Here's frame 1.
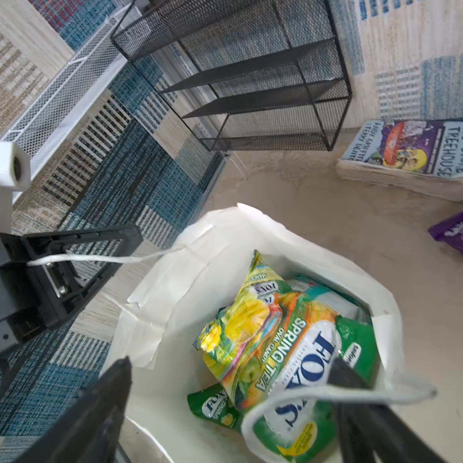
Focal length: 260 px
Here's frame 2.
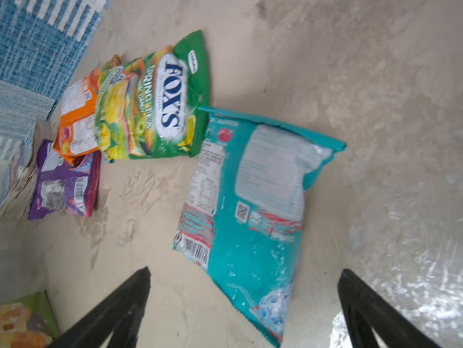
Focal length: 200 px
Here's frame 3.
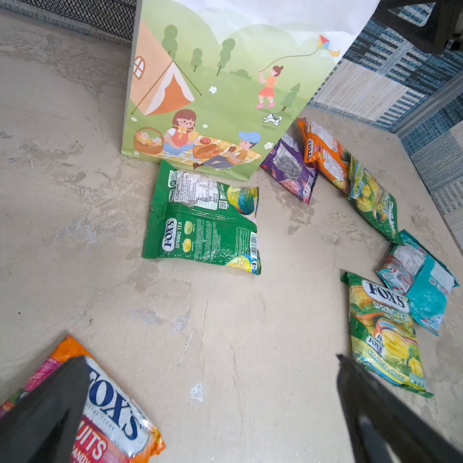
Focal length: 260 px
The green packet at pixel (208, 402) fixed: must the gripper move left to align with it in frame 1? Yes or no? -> Yes
